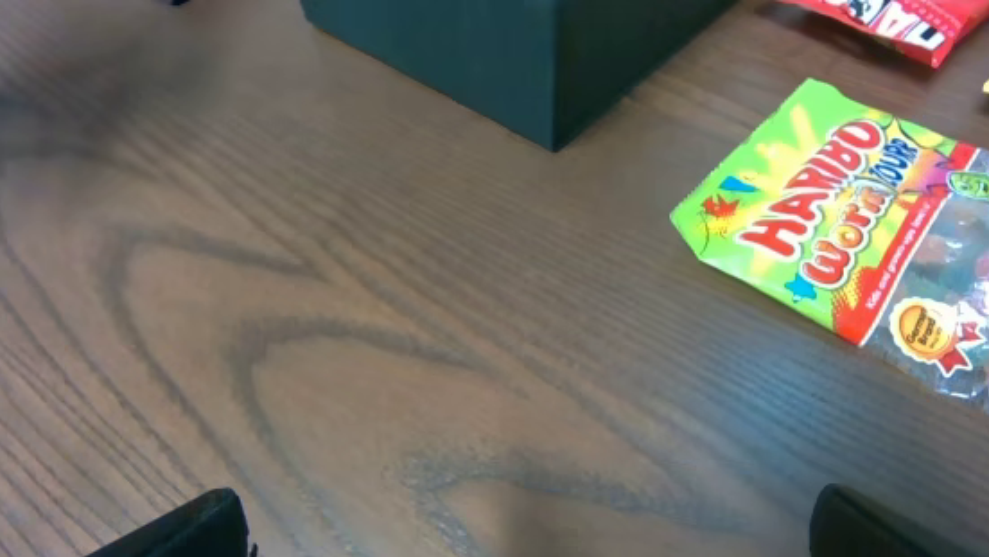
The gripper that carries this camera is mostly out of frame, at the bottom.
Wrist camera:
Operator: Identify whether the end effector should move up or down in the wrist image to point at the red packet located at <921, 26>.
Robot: up
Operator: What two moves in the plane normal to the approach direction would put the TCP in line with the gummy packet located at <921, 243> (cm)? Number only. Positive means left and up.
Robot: [-15.9, +0.4]
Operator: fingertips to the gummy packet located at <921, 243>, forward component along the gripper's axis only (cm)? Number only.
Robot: 15.0
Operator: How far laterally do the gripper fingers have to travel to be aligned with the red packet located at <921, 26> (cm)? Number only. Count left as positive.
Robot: -21.7
